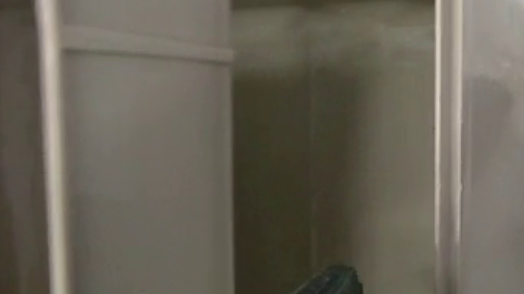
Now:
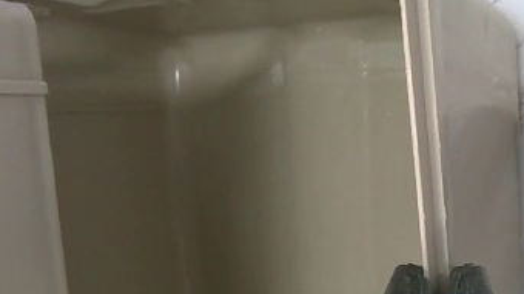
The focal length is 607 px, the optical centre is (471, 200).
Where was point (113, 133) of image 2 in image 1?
hidden
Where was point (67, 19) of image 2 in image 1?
out of view
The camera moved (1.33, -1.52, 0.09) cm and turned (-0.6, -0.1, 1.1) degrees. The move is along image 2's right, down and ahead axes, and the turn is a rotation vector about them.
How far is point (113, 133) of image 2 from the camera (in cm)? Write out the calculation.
In image 1: hidden, so can't triangulate
Depth ≈ 25.5 cm
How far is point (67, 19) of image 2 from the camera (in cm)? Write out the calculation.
In image 1: out of view, so can't triangulate
Depth ≈ 23.0 cm
